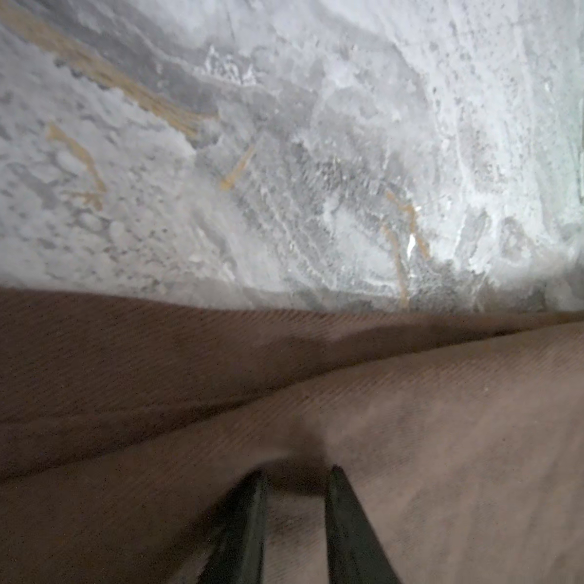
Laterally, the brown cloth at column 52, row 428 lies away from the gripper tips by 0.052 metres left.
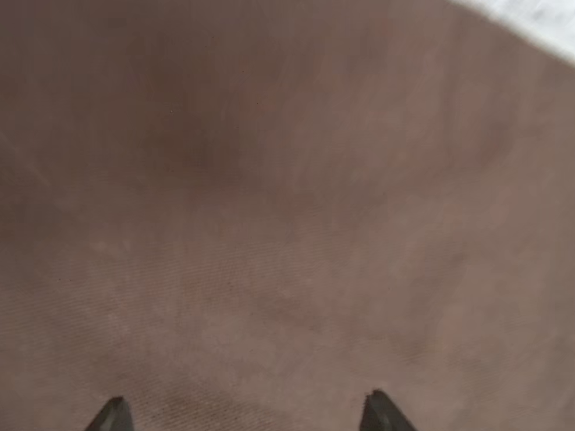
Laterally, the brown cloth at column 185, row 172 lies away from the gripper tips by 0.021 metres left.
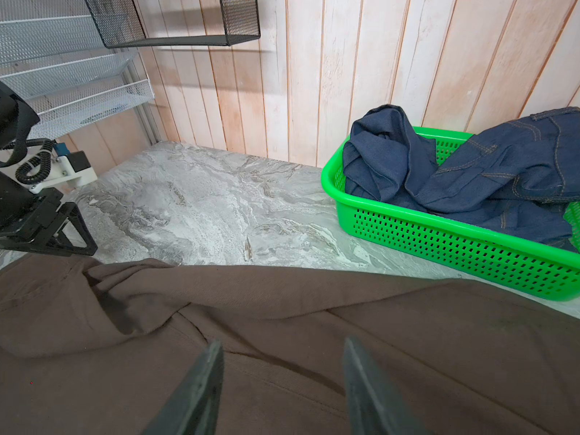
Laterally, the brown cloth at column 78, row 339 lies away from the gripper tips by 0.259 metres left.
